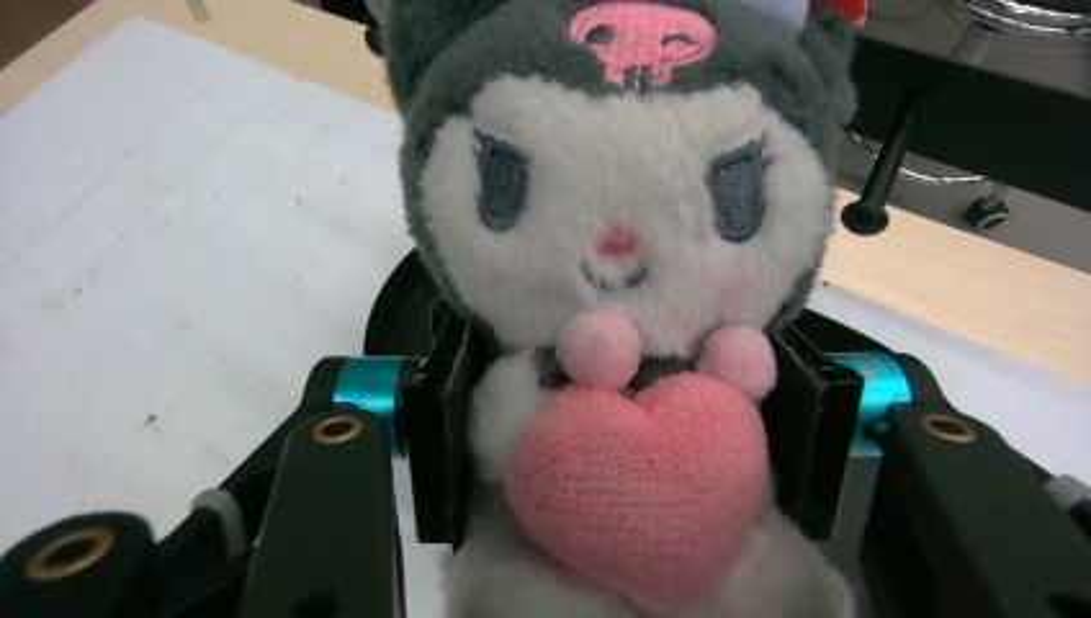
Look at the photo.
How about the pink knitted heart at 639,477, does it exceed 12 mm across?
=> yes
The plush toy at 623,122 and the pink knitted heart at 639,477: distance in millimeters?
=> about 33 mm
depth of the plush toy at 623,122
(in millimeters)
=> about 54 mm
